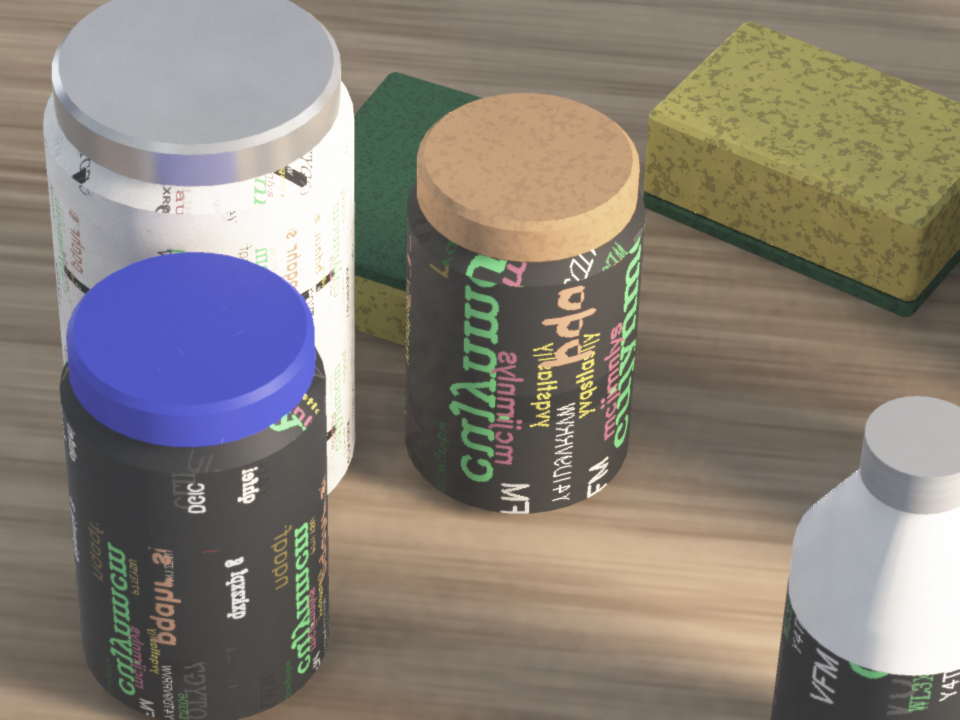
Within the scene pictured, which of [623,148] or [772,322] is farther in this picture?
[772,322]

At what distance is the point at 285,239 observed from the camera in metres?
0.885

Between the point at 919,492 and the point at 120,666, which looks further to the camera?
the point at 120,666

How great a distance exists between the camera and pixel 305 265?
2.942ft

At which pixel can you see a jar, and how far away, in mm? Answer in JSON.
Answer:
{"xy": [522, 302], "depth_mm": 905}

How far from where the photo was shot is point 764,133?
1.049m

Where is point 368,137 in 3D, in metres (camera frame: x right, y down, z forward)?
(-0.037, -0.075, 1.060)

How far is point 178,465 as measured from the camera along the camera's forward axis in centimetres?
83.0

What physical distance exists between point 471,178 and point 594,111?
4.9 cm

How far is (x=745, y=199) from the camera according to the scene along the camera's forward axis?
1.053m

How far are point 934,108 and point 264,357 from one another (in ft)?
1.051

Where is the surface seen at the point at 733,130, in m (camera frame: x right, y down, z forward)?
(0.084, -0.076, 1.050)

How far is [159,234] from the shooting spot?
0.873 metres

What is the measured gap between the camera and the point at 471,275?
2.965 feet

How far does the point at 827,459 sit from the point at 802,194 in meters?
0.097

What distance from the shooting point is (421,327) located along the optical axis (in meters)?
0.934

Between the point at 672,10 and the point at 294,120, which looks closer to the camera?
the point at 294,120
